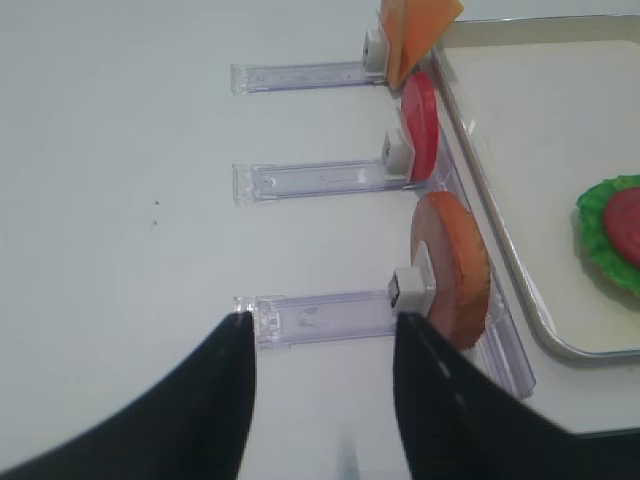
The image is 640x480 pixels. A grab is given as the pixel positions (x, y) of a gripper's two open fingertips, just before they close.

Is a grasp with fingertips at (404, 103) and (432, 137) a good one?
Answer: No

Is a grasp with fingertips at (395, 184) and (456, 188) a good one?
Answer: No

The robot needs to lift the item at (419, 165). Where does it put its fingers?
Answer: [[385, 125], [454, 130]]

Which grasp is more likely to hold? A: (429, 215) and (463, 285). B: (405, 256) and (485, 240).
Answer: B

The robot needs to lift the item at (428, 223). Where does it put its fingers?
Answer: [[397, 265], [506, 257]]

